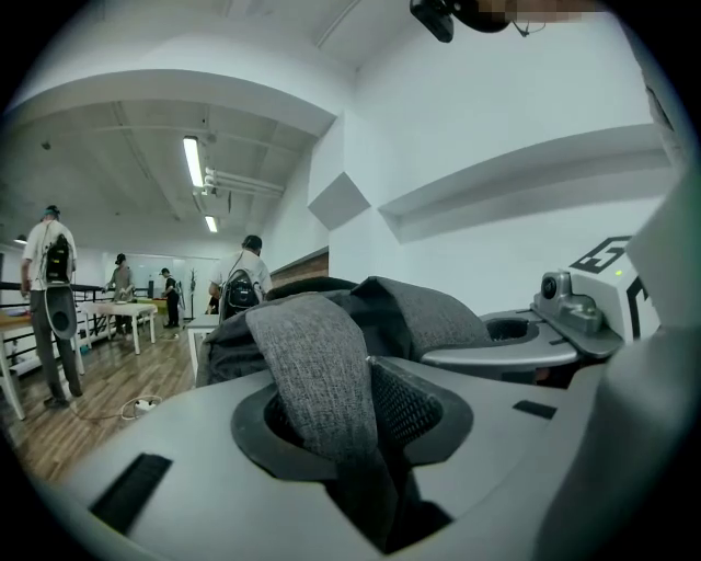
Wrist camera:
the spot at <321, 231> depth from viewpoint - 52.5 inches
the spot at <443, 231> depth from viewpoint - 25.3 inches
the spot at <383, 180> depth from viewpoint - 29.4 inches
